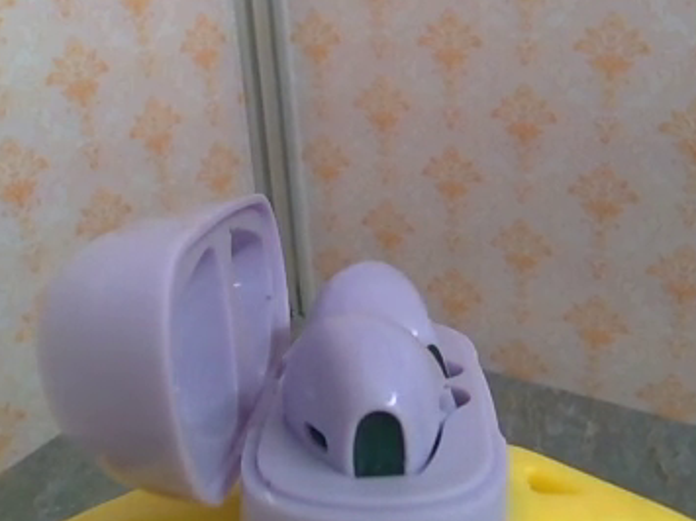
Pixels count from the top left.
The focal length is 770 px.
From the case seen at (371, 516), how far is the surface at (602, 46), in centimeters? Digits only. 60.5
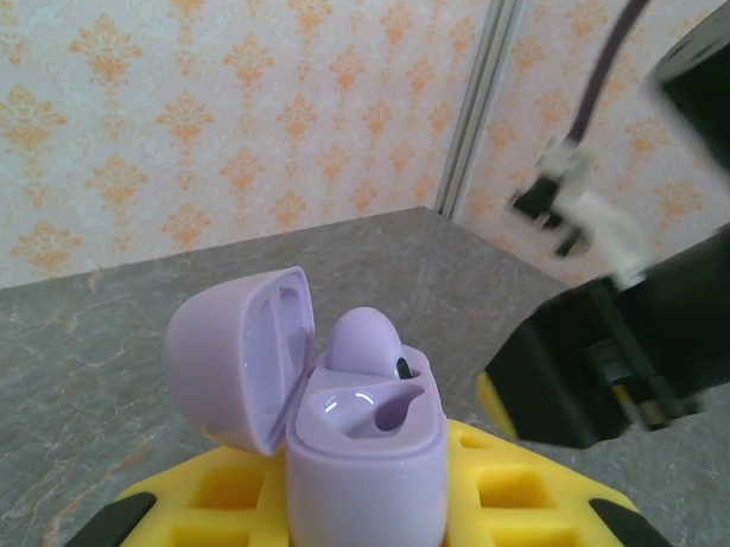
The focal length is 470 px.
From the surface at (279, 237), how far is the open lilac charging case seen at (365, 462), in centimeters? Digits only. 60.9
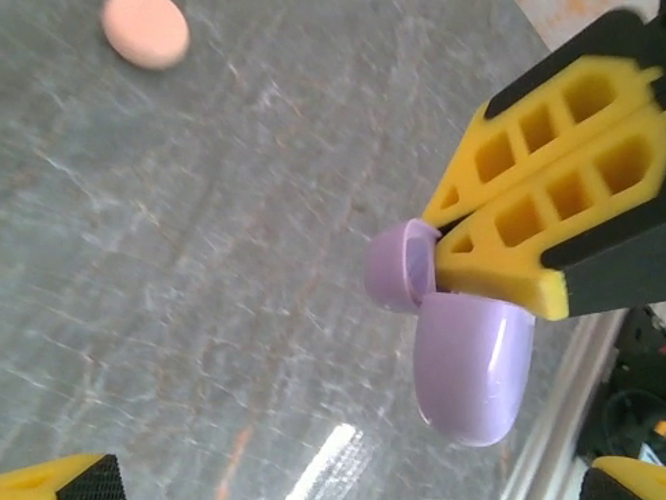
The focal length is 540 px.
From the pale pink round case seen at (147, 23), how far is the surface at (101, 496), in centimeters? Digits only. 30.9
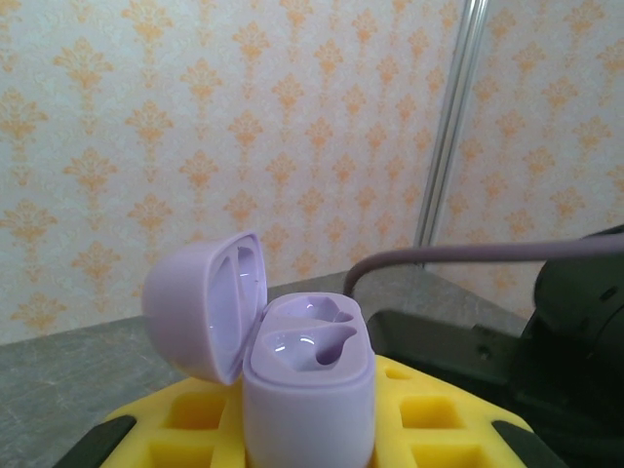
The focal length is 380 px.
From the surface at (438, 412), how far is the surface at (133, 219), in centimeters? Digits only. 53.9
